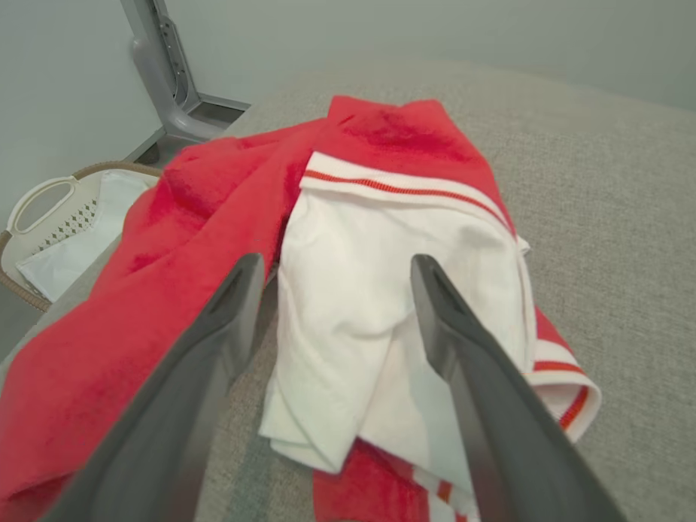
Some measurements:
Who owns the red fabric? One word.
Unknown
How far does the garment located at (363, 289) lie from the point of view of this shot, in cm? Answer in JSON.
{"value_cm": 12.9}
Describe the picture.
A gripper's two dark fingers reach over crumpled red and white fabric on a grey surface, with a pale basket off to the left.
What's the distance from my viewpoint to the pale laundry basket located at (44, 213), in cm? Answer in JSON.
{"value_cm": 50.9}
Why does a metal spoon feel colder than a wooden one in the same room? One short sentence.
Metal conducts heat away from your hand faster than wood does.
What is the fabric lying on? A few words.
A grey, fabric-like surface
